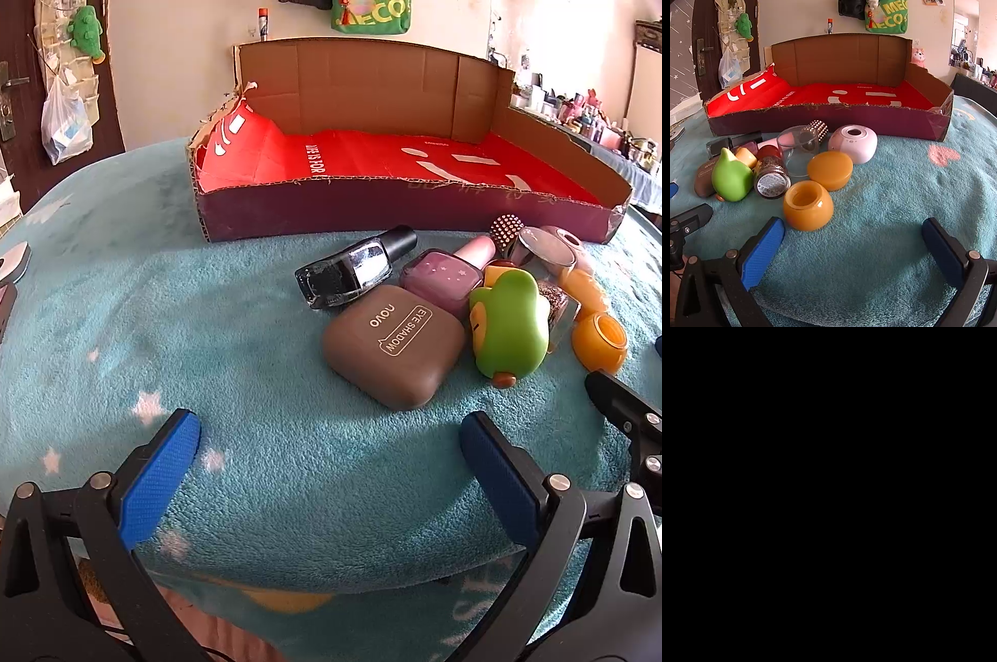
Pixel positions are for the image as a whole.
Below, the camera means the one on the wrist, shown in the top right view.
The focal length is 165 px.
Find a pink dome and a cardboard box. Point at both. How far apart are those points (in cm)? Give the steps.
Pink dome: pixel (853, 143), depth ≈ 14.6 cm
Cardboard box: pixel (826, 115), depth ≈ 17.4 cm
Gap in the image plane ≈ 4.8 cm
Depth gap = 17.4 - 14.6 = 2.8 cm
Total distance = √(gap in the image plane² + depth gap²) = √(4.8² + 2.8²) = 5.6 cm
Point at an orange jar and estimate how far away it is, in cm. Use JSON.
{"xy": [808, 205], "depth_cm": 9.9}
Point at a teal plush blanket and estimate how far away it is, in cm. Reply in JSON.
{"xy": [906, 190], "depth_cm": 13.3}
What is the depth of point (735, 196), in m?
0.11
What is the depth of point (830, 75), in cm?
36.5
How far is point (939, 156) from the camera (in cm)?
17.0
